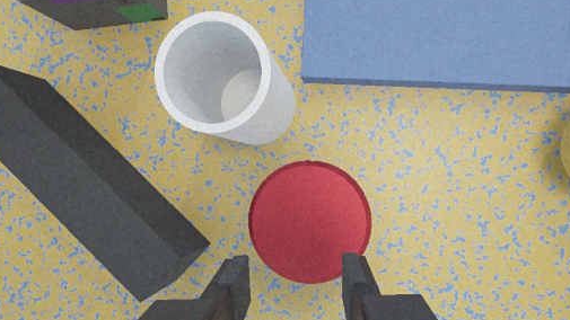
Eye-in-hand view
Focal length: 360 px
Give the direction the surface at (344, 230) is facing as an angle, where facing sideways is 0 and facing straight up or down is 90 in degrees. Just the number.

90

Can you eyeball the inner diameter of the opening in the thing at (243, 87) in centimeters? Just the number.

5.3

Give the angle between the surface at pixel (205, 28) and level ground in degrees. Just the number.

89

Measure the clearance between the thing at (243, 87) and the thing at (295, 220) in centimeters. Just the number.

2.3

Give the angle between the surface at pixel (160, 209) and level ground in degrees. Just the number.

90

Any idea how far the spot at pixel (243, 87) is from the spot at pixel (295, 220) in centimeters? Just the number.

11.0

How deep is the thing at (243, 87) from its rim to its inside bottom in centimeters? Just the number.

8.4

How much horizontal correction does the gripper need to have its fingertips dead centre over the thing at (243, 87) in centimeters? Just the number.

11.1

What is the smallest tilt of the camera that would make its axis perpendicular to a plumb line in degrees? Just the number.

80

